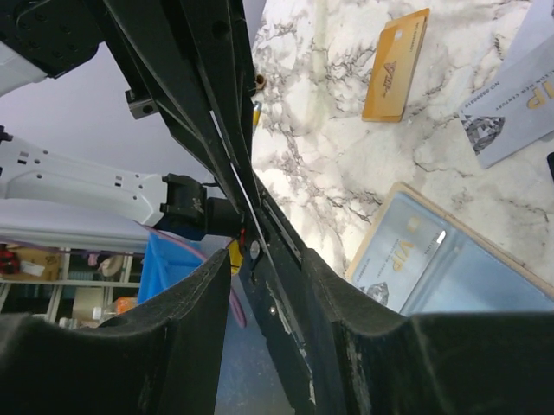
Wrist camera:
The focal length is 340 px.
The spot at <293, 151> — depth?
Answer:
approx. 46.7 centimeters
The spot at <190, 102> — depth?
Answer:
approx. 15.3 centimeters
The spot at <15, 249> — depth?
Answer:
approx. 206.0 centimeters
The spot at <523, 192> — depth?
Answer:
approx. 20.2 centimeters
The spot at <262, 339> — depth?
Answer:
approx. 46.8 centimeters
